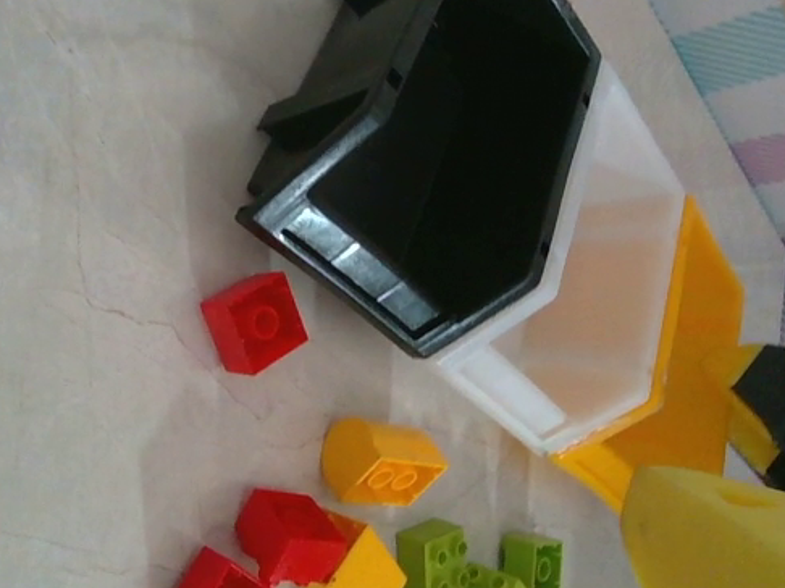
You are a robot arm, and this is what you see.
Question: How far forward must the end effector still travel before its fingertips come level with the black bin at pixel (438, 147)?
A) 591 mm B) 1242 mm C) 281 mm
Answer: C

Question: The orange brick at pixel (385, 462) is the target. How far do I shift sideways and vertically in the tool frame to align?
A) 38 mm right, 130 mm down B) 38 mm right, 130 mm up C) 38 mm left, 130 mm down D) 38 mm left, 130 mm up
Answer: A

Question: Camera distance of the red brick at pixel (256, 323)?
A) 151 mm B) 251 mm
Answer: B

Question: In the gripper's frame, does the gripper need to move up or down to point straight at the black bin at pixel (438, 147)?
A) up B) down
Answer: B

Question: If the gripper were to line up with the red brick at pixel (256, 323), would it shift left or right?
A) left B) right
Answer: A

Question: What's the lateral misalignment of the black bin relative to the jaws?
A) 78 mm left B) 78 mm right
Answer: B

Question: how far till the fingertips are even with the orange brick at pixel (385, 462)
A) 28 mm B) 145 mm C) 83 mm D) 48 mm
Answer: B

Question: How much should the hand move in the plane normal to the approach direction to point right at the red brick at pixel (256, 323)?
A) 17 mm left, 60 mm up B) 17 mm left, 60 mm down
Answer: B

